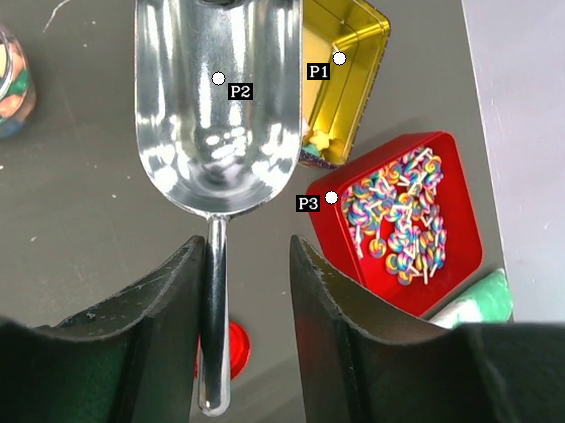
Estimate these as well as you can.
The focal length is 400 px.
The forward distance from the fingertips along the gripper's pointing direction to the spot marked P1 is 327 mm.
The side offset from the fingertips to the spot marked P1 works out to 98 mm right.
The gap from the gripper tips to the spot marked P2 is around 61 mm.
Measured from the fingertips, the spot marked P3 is 260 mm away.
